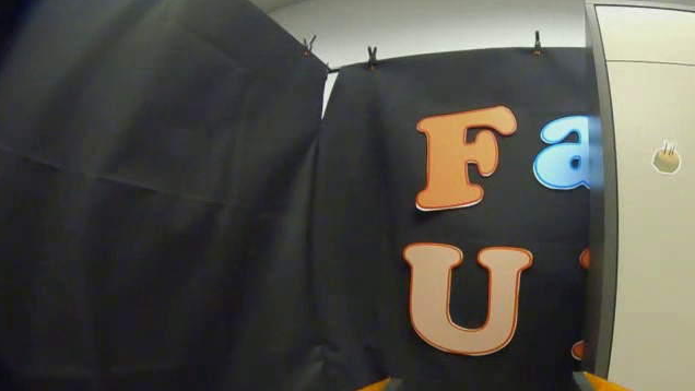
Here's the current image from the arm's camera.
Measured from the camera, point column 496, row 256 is 0.797 metres away.
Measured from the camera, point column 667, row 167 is 0.284 metres away.
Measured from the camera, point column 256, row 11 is 0.851 metres away.
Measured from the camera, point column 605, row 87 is 0.352 metres away.
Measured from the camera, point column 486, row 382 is 0.736 metres away.
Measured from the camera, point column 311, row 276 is 0.990 metres away.
